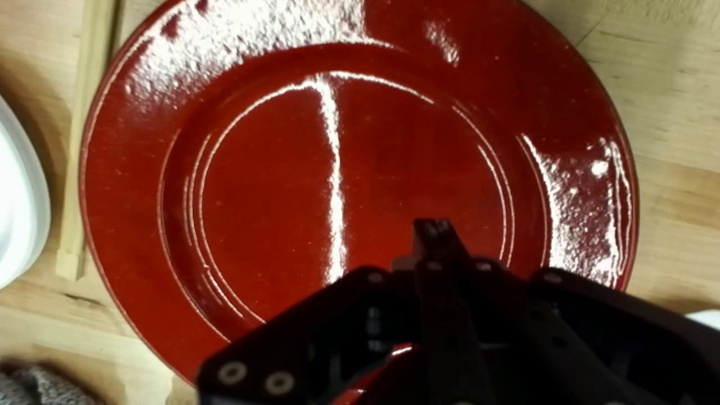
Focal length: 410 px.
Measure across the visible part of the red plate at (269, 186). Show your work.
Physical size ≈ 24.1 cm
Opposite edges: (86, 211), (610, 99)
Apparent size = √((610 - 86)² + (211 - 99)²) = 536 px
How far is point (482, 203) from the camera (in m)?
0.196
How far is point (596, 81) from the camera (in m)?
0.160
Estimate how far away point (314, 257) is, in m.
0.218
